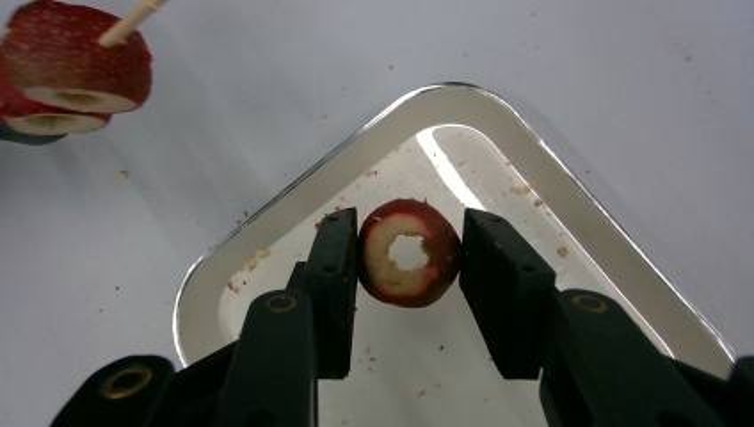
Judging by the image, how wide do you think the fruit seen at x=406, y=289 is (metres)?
I'd estimate 0.022 metres.
